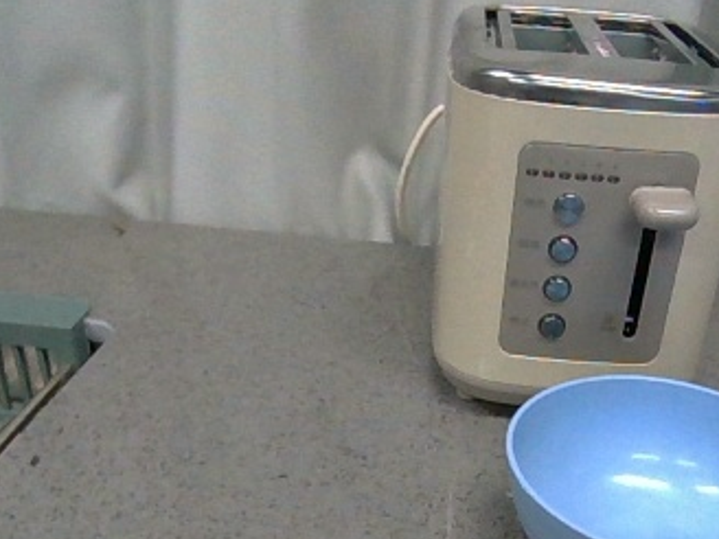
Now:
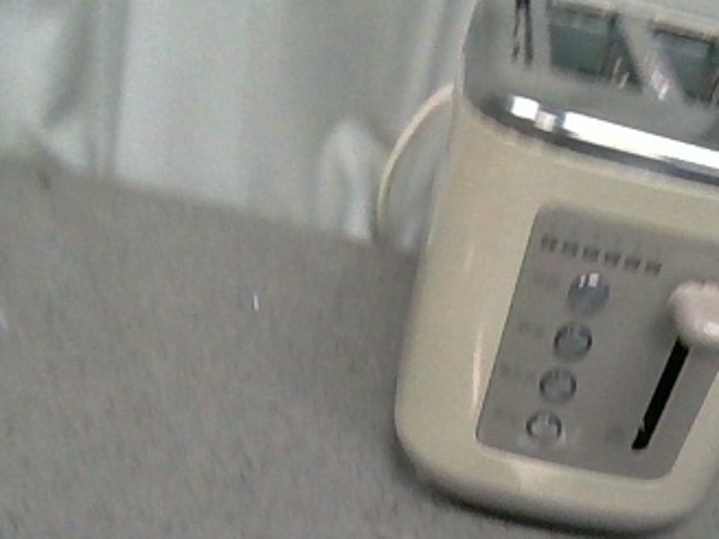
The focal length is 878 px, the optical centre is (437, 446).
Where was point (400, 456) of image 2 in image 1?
[441, 381]
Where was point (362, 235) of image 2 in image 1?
[386, 240]
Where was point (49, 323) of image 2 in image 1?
[144, 327]
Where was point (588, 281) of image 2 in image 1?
[566, 200]
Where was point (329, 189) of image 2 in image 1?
[354, 206]
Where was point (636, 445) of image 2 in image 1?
[627, 331]
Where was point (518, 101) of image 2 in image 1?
[493, 72]
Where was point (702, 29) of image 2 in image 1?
[637, 20]
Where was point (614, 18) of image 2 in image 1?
[566, 21]
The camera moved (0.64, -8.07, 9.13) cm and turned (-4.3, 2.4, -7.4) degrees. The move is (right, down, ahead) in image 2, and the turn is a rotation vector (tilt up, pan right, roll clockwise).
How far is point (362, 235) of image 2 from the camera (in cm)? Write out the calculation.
Same point in image 1: (386, 240)
Lens distortion: small
Without the rotation = (386, 240) rotated by (4.3, -2.4, 7.4) degrees = (380, 161)
Shift in y = 161 - 235 = -74 px
Pixels from centre = 161 - 446 = -285 px
Depth = (focal length * move down - pixels from centre * move ahead) / shift = (878 * (-8.07) - (-285) * 9.13) / (-74) = (-7085.46 - (-2602.05)) / (-74) = -4483.41 / (-74) = 60.6 cm
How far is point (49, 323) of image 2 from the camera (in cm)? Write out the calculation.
Same point in image 1: (144, 327)
Lens distortion: small
Without the rotation = (144, 327) rotated by (4.3, -2.4, 7.4) degrees = (121, 216)
Shift in y = 216 - 323 = -107 px
Pixels from centre = 216 - 446 = -230 px
Depth = (focal length * move down - pixels from centre * move ahead) / shift = (878 * (-8.07) - (-230) * 9.13) / (-107) = (-7085.46 - (-2099.9)) / (-107) = -4985.56 / (-107) = 46.6 cm
